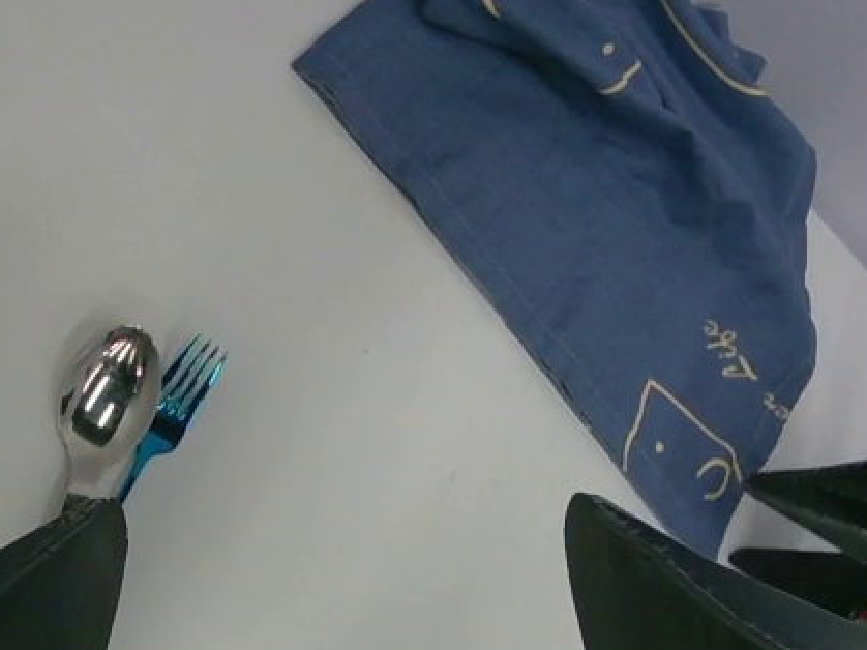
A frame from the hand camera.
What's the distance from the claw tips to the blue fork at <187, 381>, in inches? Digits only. 9.8
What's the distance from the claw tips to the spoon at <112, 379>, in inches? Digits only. 8.9
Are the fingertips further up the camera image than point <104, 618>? yes
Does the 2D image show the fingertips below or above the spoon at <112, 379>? below
